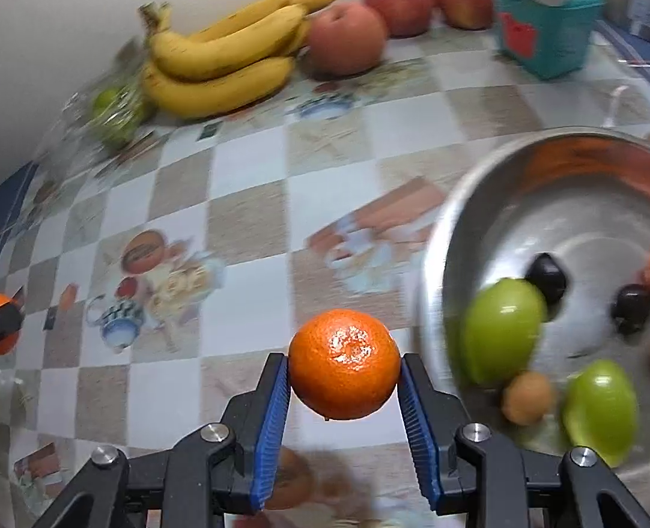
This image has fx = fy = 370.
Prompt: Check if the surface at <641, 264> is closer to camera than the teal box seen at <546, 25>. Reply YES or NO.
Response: YES

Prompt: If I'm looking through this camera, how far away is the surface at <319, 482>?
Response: 0.17 m

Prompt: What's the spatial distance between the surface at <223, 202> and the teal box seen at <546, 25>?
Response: 0.29 m

